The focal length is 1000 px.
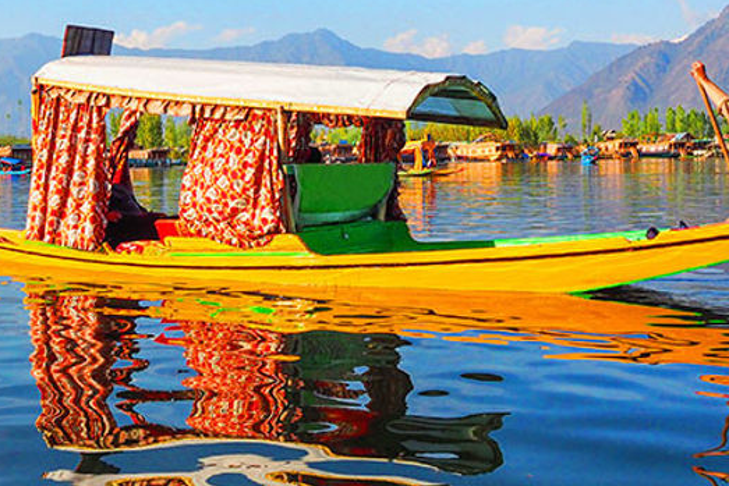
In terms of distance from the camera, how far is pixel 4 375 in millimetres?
9066

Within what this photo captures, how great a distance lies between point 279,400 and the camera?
7820 millimetres

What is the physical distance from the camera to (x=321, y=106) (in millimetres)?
12091

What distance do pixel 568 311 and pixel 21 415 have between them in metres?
6.46

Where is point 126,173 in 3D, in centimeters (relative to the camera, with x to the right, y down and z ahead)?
(-414, -123, 1770)

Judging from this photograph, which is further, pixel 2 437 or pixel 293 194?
pixel 293 194

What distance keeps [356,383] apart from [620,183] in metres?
51.1

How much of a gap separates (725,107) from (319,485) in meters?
8.04

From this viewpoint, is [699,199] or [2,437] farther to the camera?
[699,199]

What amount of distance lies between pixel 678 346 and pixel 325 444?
457 cm

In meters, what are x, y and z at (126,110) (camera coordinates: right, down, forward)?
(-3.36, -1.89, 14.29)

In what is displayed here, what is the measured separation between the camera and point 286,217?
13341mm

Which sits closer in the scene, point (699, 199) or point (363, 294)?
point (363, 294)

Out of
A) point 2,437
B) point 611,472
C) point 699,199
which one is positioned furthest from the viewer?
point 699,199

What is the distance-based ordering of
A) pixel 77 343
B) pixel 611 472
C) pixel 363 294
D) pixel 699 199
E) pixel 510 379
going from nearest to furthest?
pixel 611 472
pixel 510 379
pixel 77 343
pixel 363 294
pixel 699 199

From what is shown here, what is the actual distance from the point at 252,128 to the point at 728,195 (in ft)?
103

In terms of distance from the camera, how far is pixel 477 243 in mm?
12779

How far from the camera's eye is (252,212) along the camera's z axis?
13.4 metres

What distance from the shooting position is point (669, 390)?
7841mm

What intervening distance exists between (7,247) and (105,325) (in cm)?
539

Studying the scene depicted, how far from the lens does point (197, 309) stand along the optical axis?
40.8ft

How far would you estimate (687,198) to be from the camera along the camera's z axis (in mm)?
38508

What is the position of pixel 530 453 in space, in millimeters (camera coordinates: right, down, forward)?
(1053, 1326, 6319)
